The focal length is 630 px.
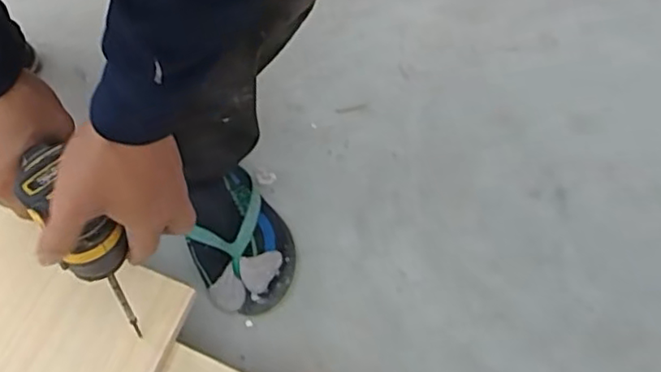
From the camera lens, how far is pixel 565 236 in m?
0.785

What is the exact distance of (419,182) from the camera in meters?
0.809

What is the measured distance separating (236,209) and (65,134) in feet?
0.968

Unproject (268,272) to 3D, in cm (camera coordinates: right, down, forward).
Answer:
(-7.3, 9.4, 70.7)

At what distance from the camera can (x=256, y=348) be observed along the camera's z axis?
68.3cm

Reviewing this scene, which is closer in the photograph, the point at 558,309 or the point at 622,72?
the point at 558,309

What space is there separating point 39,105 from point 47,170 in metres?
0.059

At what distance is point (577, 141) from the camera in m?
0.869

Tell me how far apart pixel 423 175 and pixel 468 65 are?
20.0cm

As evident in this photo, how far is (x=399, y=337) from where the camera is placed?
71.5cm

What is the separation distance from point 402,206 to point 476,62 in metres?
0.264

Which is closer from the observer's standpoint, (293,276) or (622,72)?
(293,276)

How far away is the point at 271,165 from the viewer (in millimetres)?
809

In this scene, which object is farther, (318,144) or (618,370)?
(318,144)

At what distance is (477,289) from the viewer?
2.453 ft

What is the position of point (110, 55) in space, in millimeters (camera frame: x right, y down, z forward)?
(-128, -75, 341)

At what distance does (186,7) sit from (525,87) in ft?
2.262

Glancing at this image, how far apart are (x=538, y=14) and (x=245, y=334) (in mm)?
645

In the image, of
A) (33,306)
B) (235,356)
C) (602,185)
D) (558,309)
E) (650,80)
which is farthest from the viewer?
(650,80)

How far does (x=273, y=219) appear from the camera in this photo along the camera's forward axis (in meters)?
0.739

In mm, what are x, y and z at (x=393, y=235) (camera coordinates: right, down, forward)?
(65, 54, 774)

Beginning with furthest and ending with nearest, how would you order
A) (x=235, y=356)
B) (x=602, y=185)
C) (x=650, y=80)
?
1. (x=650, y=80)
2. (x=602, y=185)
3. (x=235, y=356)

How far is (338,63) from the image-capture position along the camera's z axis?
0.929 meters
